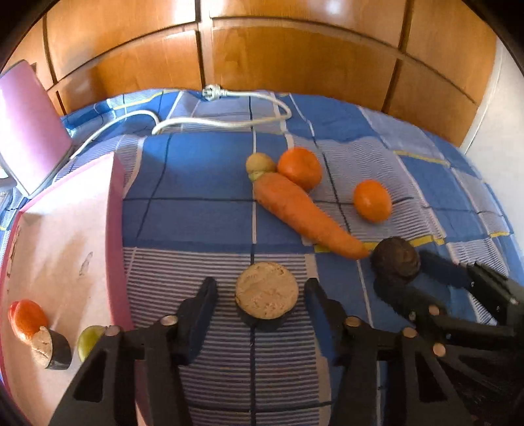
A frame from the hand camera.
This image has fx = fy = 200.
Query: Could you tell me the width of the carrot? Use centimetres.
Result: 2.4 centimetres
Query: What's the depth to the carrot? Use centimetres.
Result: 14.8 centimetres
